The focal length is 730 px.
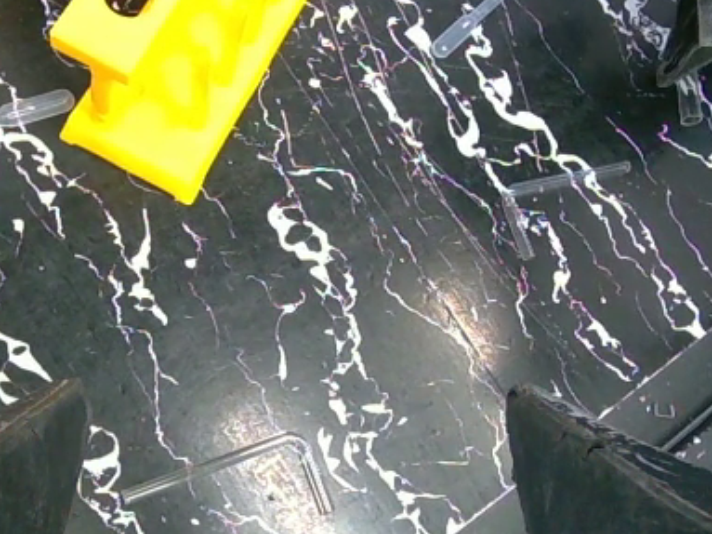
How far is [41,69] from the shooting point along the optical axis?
0.392m

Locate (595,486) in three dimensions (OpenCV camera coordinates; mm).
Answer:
(34, 31, 105)

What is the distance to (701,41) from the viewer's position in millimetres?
439

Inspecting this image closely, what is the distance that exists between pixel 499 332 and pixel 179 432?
190mm

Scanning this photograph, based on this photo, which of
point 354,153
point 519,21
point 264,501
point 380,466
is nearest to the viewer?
point 264,501

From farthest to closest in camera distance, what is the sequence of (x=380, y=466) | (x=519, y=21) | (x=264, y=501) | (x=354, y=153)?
(x=519, y=21)
(x=354, y=153)
(x=380, y=466)
(x=264, y=501)

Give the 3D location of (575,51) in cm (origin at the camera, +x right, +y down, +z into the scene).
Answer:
(14.6, -14.4, 50.4)

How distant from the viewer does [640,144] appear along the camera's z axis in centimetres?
49.6

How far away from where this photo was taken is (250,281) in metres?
0.390

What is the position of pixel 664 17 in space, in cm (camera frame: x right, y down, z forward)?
(21.8, -17.6, 53.7)

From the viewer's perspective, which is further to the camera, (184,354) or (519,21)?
(519,21)

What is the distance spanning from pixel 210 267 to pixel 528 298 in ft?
0.616

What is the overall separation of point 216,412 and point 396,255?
13.6 cm

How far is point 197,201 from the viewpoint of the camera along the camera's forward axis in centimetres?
39.5

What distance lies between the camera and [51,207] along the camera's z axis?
371mm

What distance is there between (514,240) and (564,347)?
69 millimetres

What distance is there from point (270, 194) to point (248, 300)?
6.4cm

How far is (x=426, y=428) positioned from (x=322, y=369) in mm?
66

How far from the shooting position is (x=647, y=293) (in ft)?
1.518

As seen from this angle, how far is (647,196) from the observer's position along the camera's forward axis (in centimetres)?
48.5

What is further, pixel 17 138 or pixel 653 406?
pixel 653 406

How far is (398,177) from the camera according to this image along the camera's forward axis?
0.436 meters

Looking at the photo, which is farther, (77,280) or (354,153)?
(354,153)
